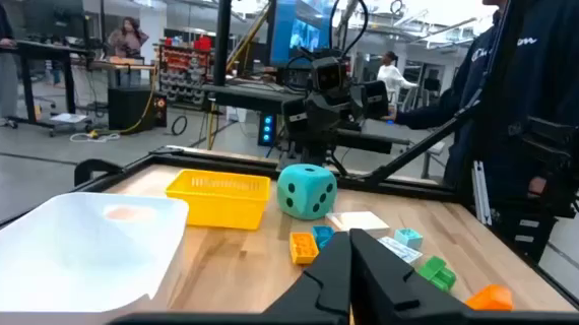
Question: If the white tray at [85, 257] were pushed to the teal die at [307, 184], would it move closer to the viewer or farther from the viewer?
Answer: farther

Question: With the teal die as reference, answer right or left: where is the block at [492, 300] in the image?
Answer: right

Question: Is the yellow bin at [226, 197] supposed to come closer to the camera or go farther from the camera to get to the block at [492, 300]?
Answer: closer

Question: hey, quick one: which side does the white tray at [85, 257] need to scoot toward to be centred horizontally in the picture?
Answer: right

